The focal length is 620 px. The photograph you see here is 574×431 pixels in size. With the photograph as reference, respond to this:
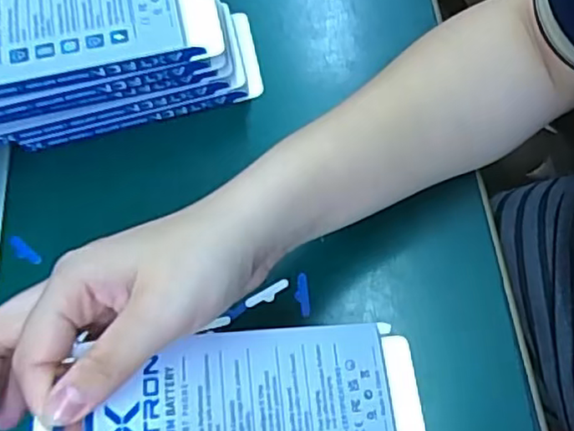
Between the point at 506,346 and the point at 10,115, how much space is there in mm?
320

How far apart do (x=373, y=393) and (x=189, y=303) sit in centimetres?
10.8

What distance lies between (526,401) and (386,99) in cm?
17.9

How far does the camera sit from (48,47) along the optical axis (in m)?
0.40

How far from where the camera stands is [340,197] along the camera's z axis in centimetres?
32.7

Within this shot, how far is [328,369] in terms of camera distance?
321 mm

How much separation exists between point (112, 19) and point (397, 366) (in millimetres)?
262

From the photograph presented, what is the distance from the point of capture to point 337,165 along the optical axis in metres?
0.32

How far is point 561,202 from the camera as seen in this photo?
0.49m

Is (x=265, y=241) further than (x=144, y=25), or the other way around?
(x=144, y=25)

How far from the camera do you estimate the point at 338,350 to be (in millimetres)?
327

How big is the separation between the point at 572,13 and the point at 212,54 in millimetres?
213

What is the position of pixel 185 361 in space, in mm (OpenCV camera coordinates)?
(-43, 67, 307)

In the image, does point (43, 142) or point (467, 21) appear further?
point (43, 142)

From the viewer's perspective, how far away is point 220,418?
29.9 cm

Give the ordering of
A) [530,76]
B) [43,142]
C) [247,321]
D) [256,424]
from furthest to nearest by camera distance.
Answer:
[43,142] → [247,321] → [530,76] → [256,424]

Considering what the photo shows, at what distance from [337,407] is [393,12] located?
0.28 m

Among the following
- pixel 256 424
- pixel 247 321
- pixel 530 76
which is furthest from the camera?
pixel 247 321

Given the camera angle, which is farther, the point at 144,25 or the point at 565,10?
the point at 144,25

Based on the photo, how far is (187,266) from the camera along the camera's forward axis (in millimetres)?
281

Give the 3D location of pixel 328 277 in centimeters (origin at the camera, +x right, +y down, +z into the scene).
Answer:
(2.7, 3.7, 37.6)

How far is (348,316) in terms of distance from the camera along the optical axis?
1.191ft

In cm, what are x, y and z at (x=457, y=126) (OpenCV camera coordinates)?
(9.4, -4.9, 33.3)
